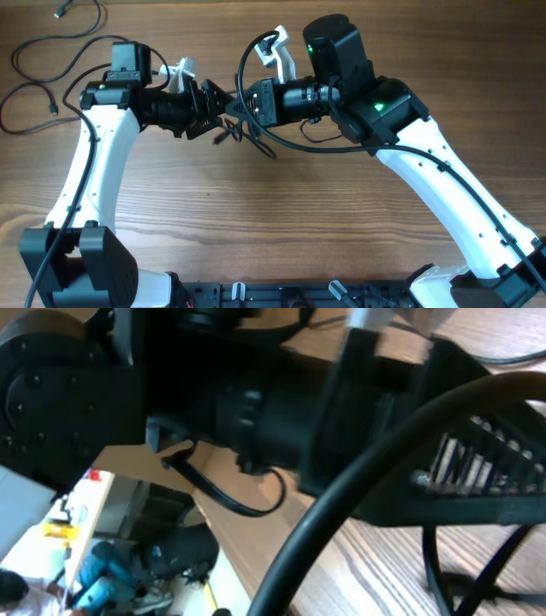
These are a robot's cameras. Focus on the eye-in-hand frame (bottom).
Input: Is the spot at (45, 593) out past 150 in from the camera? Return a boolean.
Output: false
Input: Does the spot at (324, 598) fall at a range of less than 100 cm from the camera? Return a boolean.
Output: true
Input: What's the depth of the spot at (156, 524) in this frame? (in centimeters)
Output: 273.4
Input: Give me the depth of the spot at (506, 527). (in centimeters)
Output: 38.1
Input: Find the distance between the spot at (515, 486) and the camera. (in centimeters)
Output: 14.9
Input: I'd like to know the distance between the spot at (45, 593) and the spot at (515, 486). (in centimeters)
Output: 271.2
